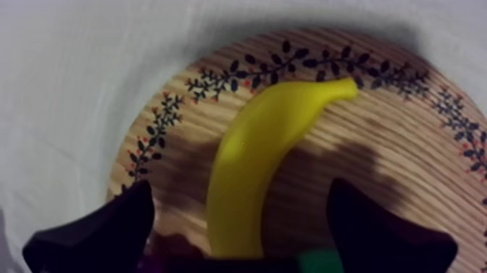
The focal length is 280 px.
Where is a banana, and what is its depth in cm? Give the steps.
Position in the image: (254, 167)
Edge pixels: (211, 249), (309, 82)
Apparent size = sqrt((309 - 211)**2 + (249 - 82)**2) = 194 px
Physical size ~ 10.7 cm
Depth = focal length * physical size / apparent size = 280 * 10.7 / 194 = 15.4 cm
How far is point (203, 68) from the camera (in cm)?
17.2
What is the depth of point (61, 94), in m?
0.215
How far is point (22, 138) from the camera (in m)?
0.235
